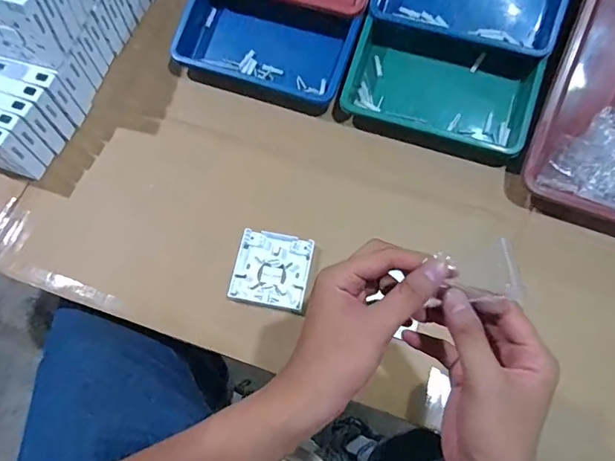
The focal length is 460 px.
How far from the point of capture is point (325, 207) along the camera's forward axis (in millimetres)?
632

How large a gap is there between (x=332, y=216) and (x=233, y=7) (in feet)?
1.114

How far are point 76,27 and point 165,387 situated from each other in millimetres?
455

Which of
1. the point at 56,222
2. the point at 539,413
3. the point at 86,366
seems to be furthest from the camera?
the point at 56,222

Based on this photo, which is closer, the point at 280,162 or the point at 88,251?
the point at 88,251

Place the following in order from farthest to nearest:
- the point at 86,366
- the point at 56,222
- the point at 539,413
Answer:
1. the point at 56,222
2. the point at 86,366
3. the point at 539,413

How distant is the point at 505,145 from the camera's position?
23.66 inches

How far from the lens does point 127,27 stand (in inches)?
26.95

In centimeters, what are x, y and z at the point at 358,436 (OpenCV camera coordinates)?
(10.9, 44.5, 100.3)

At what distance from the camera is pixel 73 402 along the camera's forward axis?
50.3 centimetres

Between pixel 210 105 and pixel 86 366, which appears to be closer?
pixel 86 366

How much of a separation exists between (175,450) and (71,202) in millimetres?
399

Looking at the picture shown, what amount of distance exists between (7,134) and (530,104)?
0.636 metres

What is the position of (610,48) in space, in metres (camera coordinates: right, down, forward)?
(0.374, -0.225, 0.574)

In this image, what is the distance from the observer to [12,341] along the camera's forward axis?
1285 millimetres

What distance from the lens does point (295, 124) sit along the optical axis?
0.627m

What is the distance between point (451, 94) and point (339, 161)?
6.94 inches

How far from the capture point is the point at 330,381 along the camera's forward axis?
1.014 ft

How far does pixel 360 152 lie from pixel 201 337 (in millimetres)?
319

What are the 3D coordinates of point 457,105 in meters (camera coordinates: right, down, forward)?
(0.202, -0.169, 0.625)

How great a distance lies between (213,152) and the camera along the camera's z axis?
2.022 feet

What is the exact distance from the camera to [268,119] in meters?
0.623
